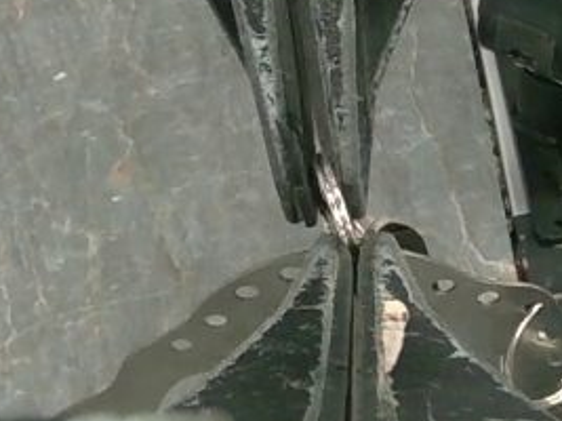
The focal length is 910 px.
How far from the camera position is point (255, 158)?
2.133 feet

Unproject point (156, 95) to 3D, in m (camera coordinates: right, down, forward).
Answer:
(-0.094, -0.089, 0.705)

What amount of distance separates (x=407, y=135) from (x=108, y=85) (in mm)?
243

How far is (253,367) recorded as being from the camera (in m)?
0.095

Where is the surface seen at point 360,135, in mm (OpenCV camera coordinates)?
(13, -12, 145)

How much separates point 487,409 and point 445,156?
21.52 inches

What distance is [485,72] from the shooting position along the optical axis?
65.4cm

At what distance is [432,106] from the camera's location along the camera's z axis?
646mm

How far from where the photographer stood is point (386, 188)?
2.010ft

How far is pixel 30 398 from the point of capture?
57.5 cm

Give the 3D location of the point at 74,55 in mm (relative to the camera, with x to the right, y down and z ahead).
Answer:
(-165, -126, 749)

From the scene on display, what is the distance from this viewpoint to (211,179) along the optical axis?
2.118ft

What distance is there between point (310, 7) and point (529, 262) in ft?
1.469

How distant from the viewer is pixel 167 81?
0.711 meters

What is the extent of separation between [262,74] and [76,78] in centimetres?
61.7

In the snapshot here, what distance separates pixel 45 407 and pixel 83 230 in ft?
0.419

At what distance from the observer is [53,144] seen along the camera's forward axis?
696 millimetres
